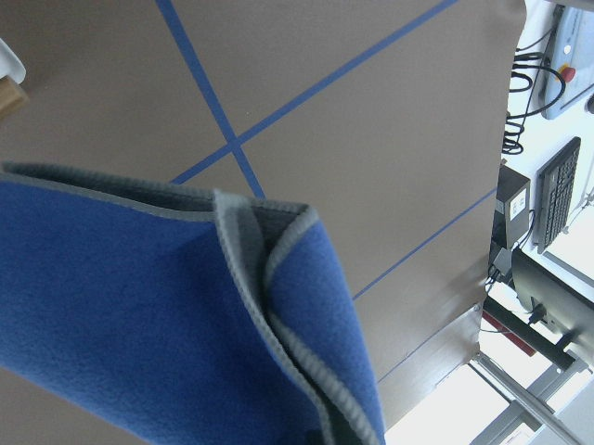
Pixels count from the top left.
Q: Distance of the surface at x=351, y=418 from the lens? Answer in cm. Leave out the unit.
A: 12
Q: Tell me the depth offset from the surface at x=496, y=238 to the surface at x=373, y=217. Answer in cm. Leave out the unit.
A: -47
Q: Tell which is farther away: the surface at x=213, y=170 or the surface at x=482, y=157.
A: surface at x=482, y=157
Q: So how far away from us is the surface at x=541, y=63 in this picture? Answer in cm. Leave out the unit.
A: 79
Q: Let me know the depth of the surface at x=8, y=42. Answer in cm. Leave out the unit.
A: 27
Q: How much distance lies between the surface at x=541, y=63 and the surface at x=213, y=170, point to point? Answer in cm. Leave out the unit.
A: 70
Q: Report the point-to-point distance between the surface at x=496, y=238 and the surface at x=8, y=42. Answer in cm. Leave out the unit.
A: 107
